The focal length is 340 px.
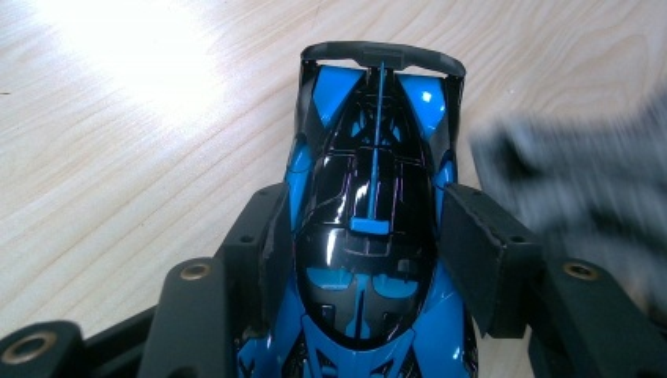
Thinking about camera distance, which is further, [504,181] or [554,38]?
[554,38]

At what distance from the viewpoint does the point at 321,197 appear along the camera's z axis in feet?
0.33

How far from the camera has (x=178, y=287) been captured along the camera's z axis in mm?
62

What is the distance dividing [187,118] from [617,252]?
0.20m

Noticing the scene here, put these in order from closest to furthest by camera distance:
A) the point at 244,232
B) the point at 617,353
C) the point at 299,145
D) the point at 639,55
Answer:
the point at 617,353 < the point at 244,232 < the point at 299,145 < the point at 639,55

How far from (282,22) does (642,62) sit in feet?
0.71

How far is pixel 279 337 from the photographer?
9.1 centimetres

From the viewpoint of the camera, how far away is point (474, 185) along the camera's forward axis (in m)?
0.15

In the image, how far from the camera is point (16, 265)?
126 millimetres

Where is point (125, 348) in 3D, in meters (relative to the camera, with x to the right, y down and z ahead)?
(-0.038, 0.029, 0.062)

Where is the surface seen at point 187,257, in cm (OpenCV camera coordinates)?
(-5.6, 2.6, 13.0)

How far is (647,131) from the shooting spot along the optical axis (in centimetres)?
17.3

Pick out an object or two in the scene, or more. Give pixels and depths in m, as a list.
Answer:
- cloth (581, 181): 0.155 m

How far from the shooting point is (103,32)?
7.77 inches

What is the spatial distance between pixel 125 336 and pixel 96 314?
7.3cm

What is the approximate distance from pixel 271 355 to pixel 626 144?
0.19m

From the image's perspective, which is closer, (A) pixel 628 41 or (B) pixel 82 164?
(B) pixel 82 164

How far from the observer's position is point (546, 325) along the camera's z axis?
0.204 feet
